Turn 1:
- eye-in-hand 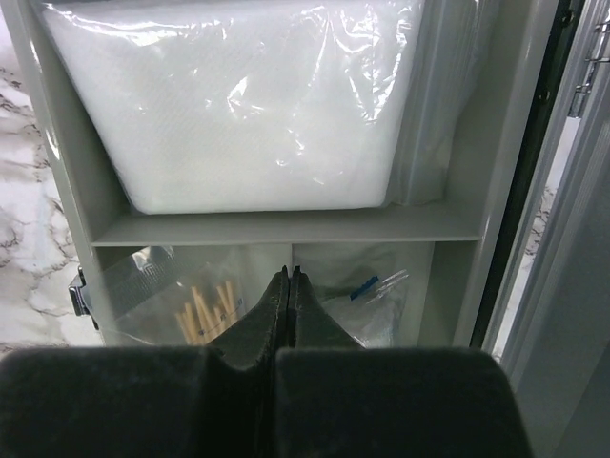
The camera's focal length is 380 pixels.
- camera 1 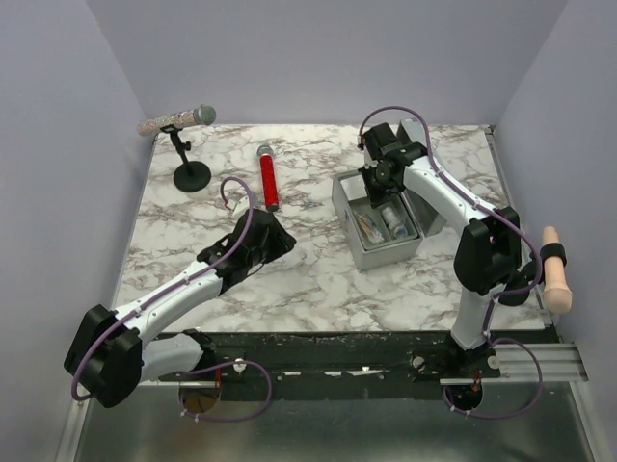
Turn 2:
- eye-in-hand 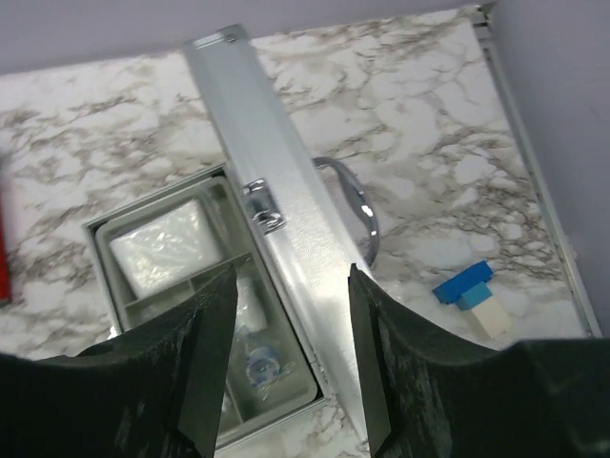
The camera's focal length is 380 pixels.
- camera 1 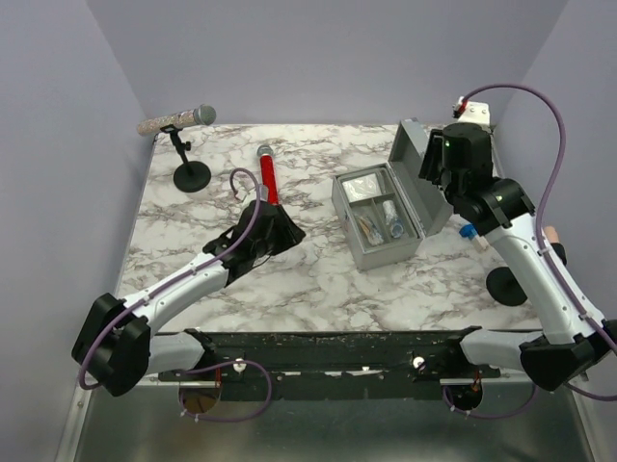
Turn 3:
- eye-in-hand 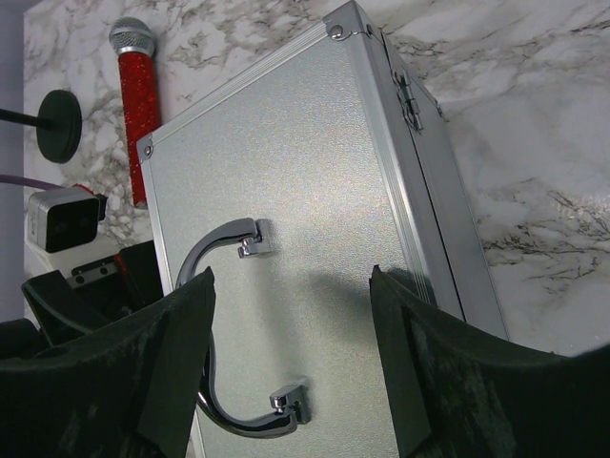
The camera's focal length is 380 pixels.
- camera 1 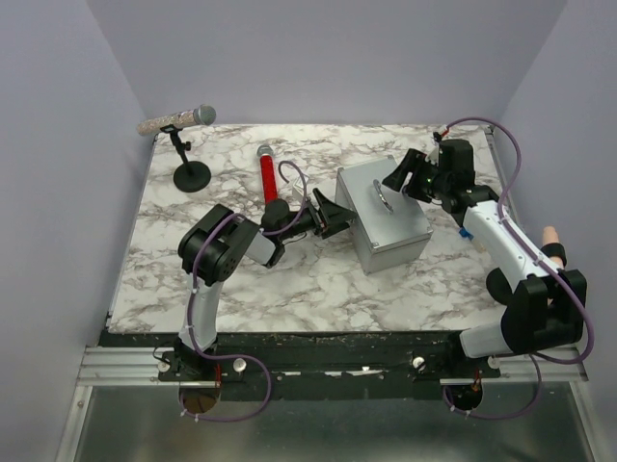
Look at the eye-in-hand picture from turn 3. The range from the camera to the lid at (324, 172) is 17 centimetres.
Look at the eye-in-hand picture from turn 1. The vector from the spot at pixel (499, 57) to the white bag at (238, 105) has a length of 9 centimetres.
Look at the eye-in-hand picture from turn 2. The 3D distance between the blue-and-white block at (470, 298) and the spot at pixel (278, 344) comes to 23 centimetres.
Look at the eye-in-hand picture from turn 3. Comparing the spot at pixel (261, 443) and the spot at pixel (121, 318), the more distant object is the spot at pixel (121, 318).
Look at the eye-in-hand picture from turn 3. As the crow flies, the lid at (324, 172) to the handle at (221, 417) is 11 centimetres.
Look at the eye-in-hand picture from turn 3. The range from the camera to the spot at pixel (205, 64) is 42 centimetres.
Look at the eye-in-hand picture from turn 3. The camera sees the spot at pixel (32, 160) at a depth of 66 centimetres.
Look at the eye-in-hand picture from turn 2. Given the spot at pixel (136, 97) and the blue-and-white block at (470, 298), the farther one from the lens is the spot at pixel (136, 97).
